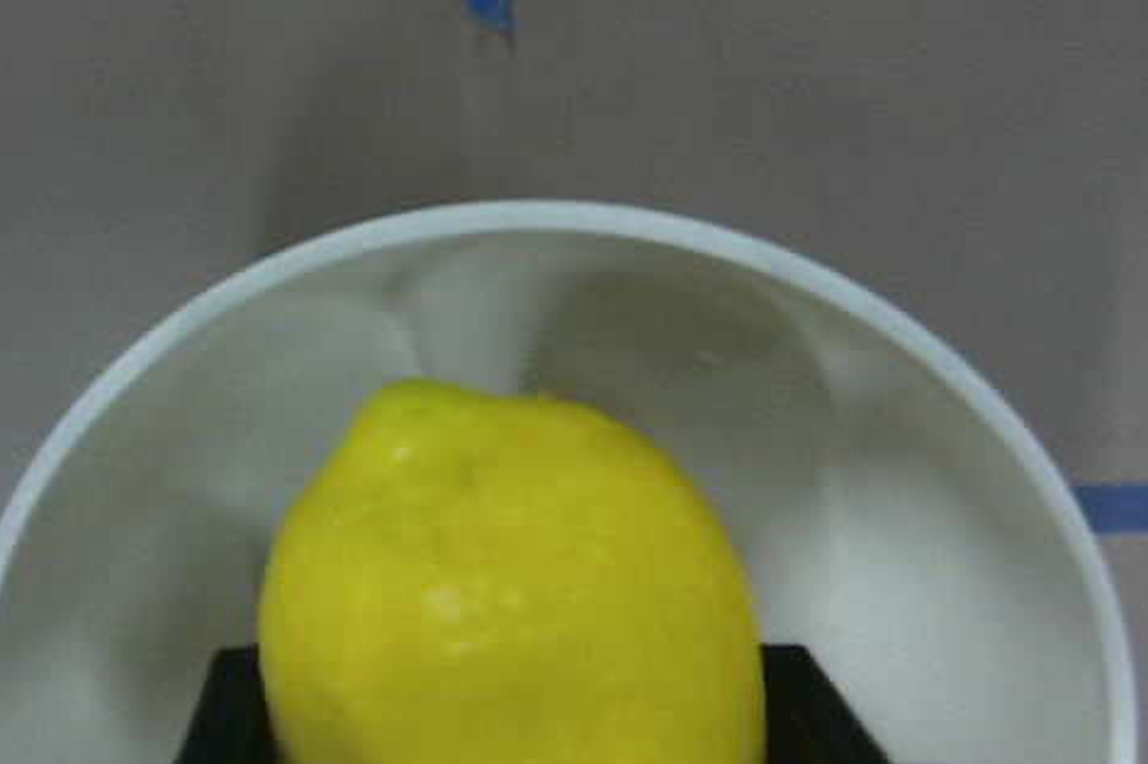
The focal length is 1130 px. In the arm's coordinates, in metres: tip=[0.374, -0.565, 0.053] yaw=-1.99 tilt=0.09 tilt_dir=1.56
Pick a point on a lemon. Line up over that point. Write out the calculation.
Lemon: pixel (509, 658)
Spot straight below the gripper: (508, 699)
Offset right in the picture ≈ 0.001 m
Offset up in the picture ≈ 0.018 m
Picture right, in the arm's axes = (cos(yaw), sin(yaw)) = (cos(-1.99), sin(-1.99)) = (-0.407, -0.913)
Picture up, in the arm's axes = (-sin(yaw), cos(yaw)) = (0.913, -0.407)
Move = offset right × picture right + offset up × picture up = 0.001 × (-0.407, -0.913) + 0.018 × (0.913, -0.407) = (0.016, -0.008) m
New position = tip + move = (0.374, -0.565) + (0.016, -0.008) = (0.390, -0.573) m
Length of the move = √(0.016² + (-0.008)²) = 0.018 m
Lined up already (within 0.02 m)? 0.018 < 0.02, so yes
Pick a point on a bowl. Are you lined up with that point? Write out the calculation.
Bowl: pixel (910, 534)
Spot straight below the gripper: (508, 699)
Offset right in the picture ≈ 0.061 m
Offset up in the picture ≈ 0.017 m
Picture right, in the arm's axes = (cos(yaw), sin(yaw)) = (cos(-1.99), sin(-1.99)) = (-0.407, -0.913)
Picture up, in the arm's axes = (-sin(yaw), cos(yaw)) = (0.913, -0.407)
Move = offset right × picture right + offset up × picture up = 0.061 × (-0.407, -0.913) + 0.017 × (0.913, -0.407) = (-0.009, -0.063) m
New position = tip + move = (0.374, -0.565) + (-0.009, -0.063) = (0.365, -0.628) m
Length of the move = √((-0.009)² + (-0.063)²) = 0.064 m
Lined up (within 0.02 m)? 0.064 ≥ 0.02, so no
